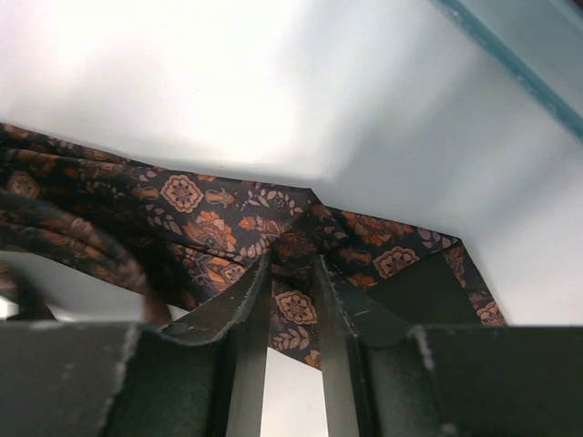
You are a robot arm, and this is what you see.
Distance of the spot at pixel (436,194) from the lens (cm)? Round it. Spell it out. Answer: Fourteen centimetres.
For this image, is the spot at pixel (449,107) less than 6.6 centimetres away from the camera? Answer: No.
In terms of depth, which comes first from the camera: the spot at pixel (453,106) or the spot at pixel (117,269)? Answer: The spot at pixel (453,106).
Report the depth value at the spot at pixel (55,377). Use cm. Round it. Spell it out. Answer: Three centimetres.
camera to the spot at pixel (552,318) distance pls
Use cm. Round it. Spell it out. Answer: Fourteen centimetres.
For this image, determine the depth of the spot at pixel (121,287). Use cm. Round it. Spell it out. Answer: Eighteen centimetres.
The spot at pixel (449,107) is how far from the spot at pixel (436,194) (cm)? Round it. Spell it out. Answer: Three centimetres.
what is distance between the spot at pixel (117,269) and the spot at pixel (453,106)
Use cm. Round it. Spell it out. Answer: Sixteen centimetres.
